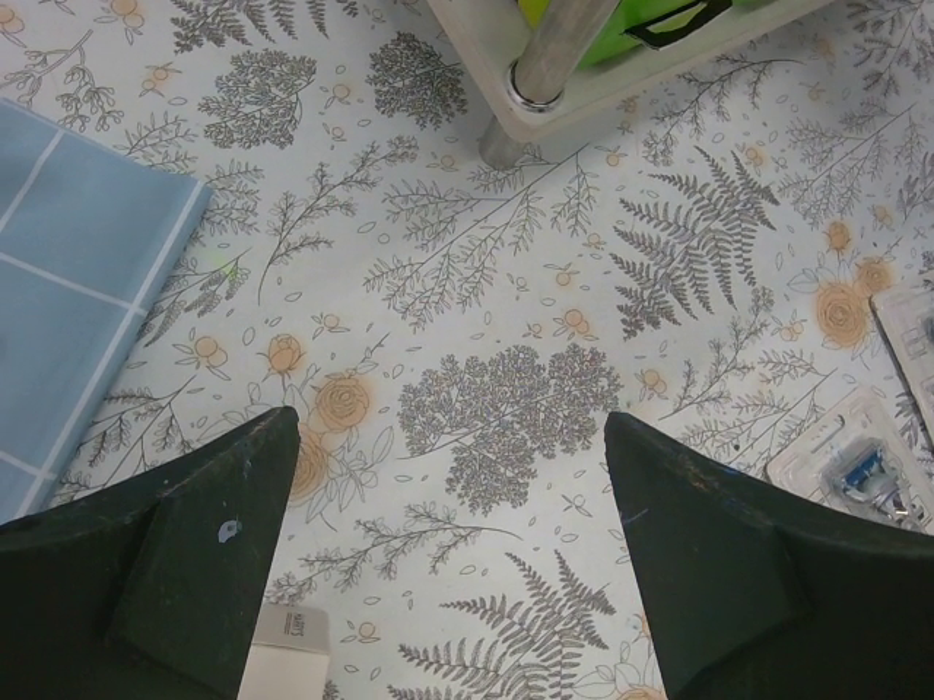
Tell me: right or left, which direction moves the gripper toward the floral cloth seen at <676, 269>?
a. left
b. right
b.
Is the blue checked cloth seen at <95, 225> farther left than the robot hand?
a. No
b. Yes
b.
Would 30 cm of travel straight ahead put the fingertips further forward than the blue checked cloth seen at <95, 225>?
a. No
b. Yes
b.
